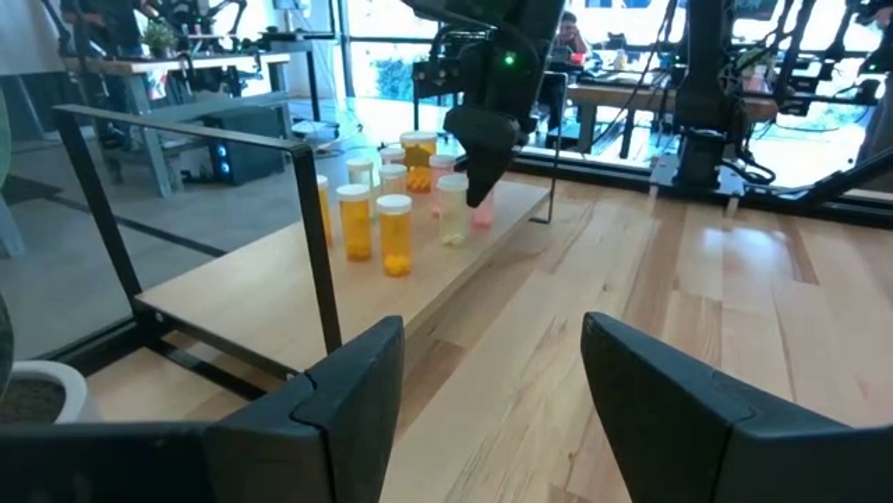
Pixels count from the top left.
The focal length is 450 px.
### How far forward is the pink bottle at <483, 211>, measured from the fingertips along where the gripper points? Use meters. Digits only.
0.368

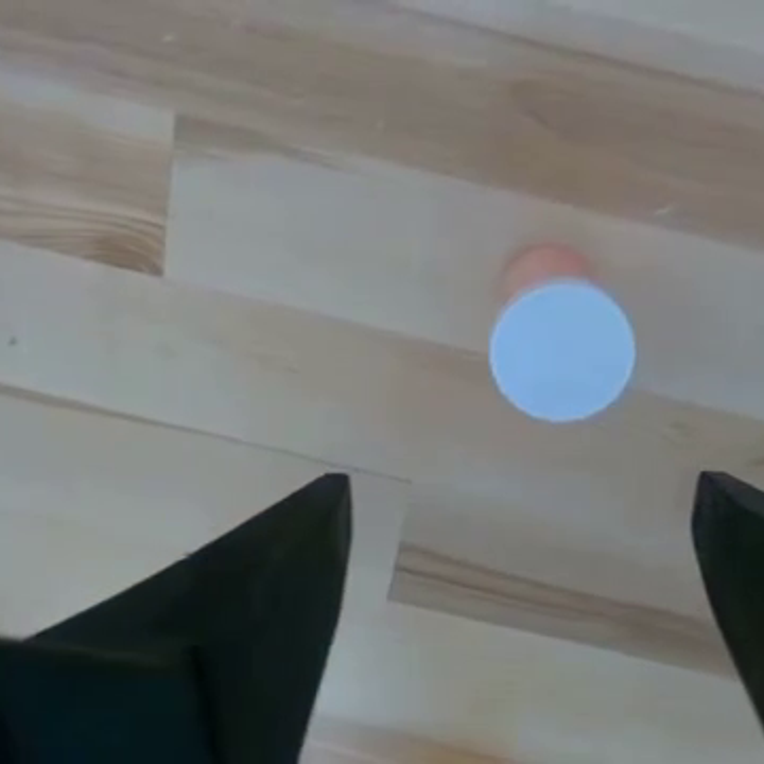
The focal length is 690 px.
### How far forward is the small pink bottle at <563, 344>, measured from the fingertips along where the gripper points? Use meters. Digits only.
0.028

